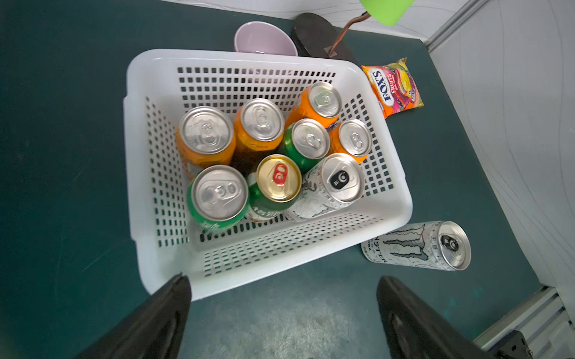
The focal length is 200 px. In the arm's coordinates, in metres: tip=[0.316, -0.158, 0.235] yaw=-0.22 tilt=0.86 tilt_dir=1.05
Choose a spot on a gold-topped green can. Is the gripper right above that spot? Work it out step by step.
Gold-topped green can: at (278, 177)
Going straight down, the gripper lands at: (246, 267)
Gap right in the image ~ 0.028 m
Gap up in the image ~ 0.088 m
Image right, in the arm's axes = (cos(yaw), sin(yaw)) = (cos(-0.22), sin(-0.22)) = (0.976, -0.218)
Image up, in the arm's axes = (-sin(yaw), cos(yaw)) = (0.218, 0.976)
Move = gap right * image right + gap up * image up = 0.028 * (0.976, -0.218) + 0.088 * (0.218, 0.976) = (0.047, 0.080) m
Target = tip + move = (0.316, -0.158) + (0.047, 0.080) = (0.363, -0.078) m
Length of the move = sqrt(0.047**2 + 0.080**2) = 0.093 m
Lined up (within 0.02 m)? 0.093 >= 0.02, so no
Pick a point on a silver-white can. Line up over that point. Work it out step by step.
Silver-white can: at (338, 181)
Going straight down, the gripper lands at: (246, 267)
Gap right in the image ~ 0.087 m
Gap up in the image ~ 0.080 m
Image right, in the arm's axes = (cos(yaw), sin(yaw)) = (cos(-0.22), sin(-0.22)) = (0.976, -0.218)
Image up, in the arm's axes = (-sin(yaw), cos(yaw)) = (0.218, 0.976)
Move = gap right * image right + gap up * image up = 0.087 * (0.976, -0.218) + 0.080 * (0.218, 0.976) = (0.102, 0.059) m
Target = tip + move = (0.316, -0.158) + (0.102, 0.059) = (0.418, -0.099) m
Length of the move = sqrt(0.102**2 + 0.059**2) = 0.118 m
Lined up already (within 0.02 m)? 0.118 >= 0.02, so no
